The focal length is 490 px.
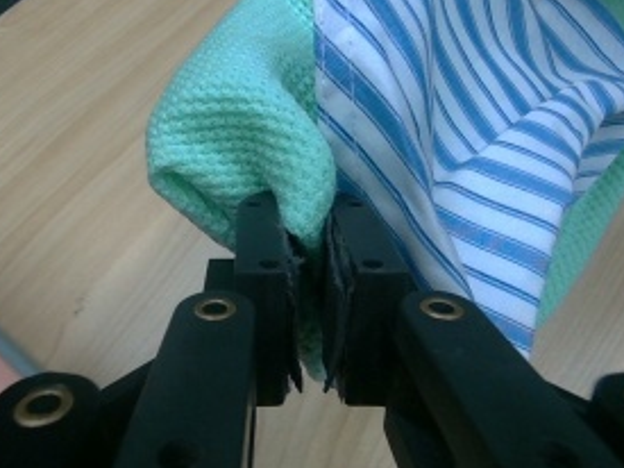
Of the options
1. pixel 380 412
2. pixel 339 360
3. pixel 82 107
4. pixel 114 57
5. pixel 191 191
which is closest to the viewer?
pixel 339 360

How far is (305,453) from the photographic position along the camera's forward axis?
0.707 ft

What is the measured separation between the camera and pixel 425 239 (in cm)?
10.7

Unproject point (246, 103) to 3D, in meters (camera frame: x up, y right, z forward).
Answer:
(0.026, -0.013, 0.097)

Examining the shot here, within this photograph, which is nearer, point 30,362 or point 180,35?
point 30,362

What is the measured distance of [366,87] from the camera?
10.2 cm

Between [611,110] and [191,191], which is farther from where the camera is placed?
[611,110]

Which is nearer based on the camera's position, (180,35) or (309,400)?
(309,400)

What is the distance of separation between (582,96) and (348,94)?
7.1 cm

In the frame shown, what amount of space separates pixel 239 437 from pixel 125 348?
0.211 m

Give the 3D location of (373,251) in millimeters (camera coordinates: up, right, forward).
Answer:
(-3, 10, 84)

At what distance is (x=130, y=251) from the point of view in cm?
26.7

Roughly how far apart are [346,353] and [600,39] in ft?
0.419

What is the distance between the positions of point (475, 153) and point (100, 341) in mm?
202

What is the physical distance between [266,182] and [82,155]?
0.801ft

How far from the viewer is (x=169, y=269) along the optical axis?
261 millimetres

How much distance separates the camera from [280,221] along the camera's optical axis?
0.095 meters

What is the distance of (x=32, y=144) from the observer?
30.9 cm

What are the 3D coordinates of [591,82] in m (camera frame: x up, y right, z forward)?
(0.041, 0.075, 0.140)

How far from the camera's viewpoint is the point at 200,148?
0.102 m

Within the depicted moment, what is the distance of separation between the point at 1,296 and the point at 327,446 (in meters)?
0.191

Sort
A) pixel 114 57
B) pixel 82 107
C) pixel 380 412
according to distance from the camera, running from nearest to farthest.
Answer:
pixel 380 412 → pixel 82 107 → pixel 114 57

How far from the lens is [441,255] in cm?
10.7
